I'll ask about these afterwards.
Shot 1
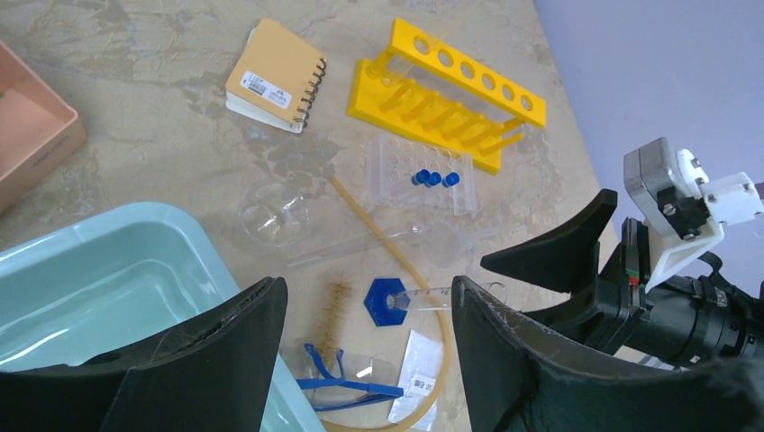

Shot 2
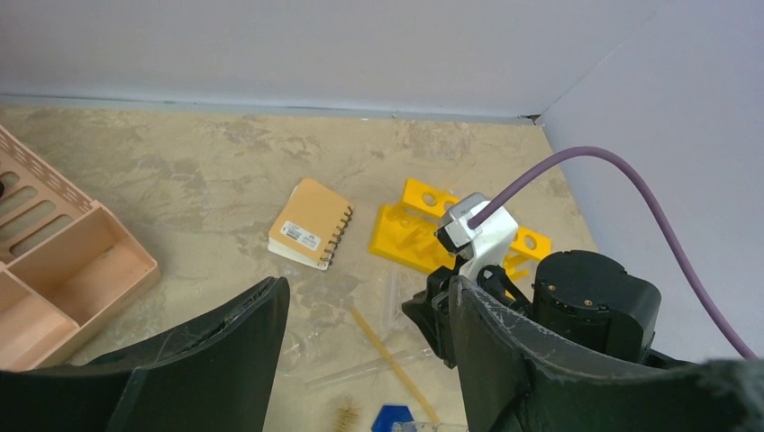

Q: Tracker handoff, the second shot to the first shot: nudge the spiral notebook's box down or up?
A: up
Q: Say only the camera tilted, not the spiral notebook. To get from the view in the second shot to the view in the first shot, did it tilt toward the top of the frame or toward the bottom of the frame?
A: toward the bottom of the frame
